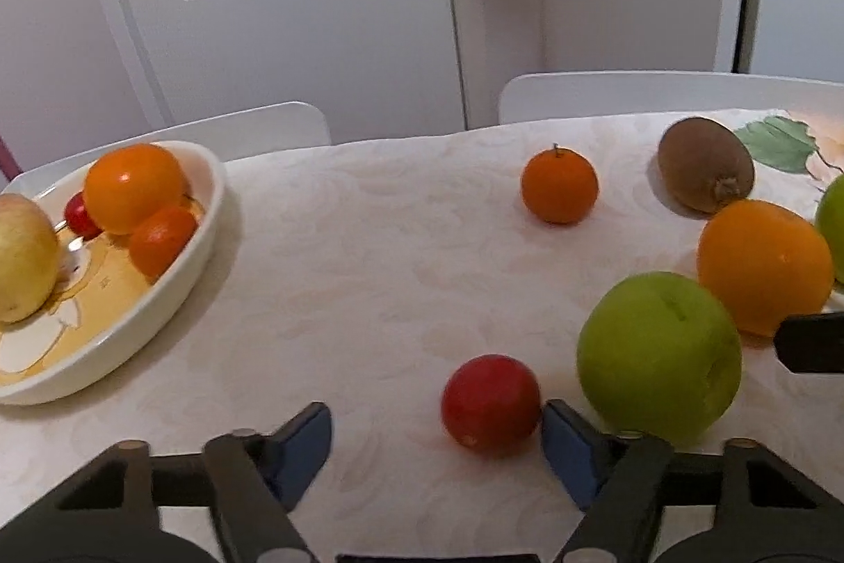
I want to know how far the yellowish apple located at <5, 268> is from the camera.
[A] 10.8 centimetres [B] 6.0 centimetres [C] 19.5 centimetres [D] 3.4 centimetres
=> [C] 19.5 centimetres
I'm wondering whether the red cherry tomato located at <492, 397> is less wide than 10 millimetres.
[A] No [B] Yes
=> [A] No
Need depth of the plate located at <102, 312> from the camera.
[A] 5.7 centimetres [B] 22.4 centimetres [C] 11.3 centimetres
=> [B] 22.4 centimetres
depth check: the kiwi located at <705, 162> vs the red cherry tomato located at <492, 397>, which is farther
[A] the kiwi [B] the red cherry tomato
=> [A] the kiwi
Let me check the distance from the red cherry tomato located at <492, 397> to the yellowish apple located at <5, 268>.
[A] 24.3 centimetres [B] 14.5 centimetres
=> [A] 24.3 centimetres
